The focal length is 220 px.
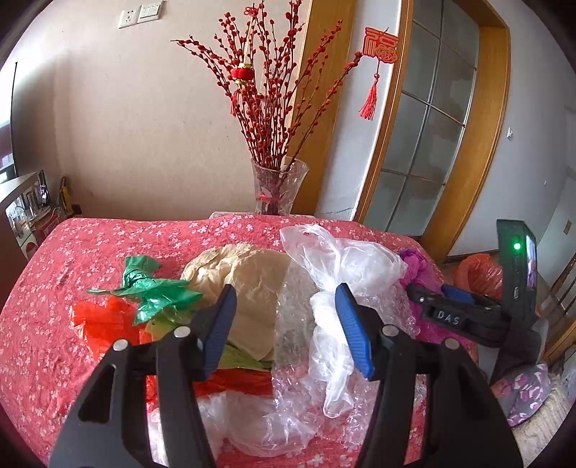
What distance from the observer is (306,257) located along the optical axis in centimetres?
21.5

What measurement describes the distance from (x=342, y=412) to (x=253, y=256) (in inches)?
5.99

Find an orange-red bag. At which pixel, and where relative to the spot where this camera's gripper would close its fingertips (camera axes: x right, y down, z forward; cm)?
(104,320), offset (-13.3, 2.8, -1.9)

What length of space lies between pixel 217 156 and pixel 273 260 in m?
0.649

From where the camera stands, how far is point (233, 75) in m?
0.218

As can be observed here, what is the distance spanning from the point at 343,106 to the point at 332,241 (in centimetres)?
68.8

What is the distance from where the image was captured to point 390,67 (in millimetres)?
601

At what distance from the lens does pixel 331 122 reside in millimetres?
709

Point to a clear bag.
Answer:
[346, 259]

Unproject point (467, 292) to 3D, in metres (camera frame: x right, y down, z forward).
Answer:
(0.228, 0.073, 0.203)

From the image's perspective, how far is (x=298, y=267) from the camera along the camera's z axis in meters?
0.215

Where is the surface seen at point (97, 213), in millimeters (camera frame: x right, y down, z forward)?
(-854, -100, 727)

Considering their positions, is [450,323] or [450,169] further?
[450,169]

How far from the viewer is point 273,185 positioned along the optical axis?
19.43 inches

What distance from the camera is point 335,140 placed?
2.548ft

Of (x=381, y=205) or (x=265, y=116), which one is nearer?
(x=265, y=116)

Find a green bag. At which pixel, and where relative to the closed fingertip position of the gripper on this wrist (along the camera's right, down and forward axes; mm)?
(151, 288), offset (-107, 7, 18)

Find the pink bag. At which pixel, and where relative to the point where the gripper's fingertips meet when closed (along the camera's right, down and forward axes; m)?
(418, 266), offset (0.161, 0.004, 0.104)

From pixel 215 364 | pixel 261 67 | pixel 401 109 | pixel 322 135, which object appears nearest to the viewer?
pixel 215 364

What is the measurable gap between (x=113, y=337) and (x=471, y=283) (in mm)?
598

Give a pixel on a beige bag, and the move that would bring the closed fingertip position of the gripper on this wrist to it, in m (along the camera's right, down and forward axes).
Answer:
(248,288), offset (-0.031, 0.010, 0.050)

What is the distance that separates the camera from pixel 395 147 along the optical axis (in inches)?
45.52
